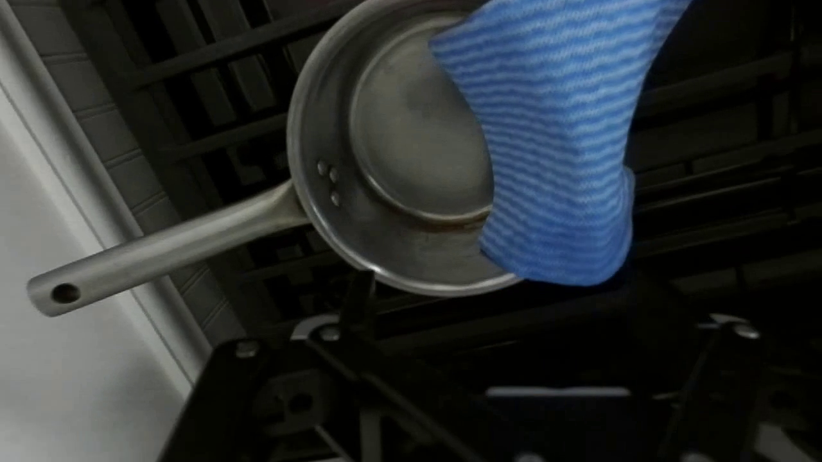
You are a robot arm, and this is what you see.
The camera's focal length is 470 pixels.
The true length of the handle at column 170, row 246, not its pixel size, is 6 inches.
As the crow flies, the grates at column 225, row 136 to the blue cloth at column 559, row 147 is 9 inches.
In terms of distance to the camera, between the blue cloth at column 559, row 147 and the handle at column 170, row 246 the larger belongs to the handle.
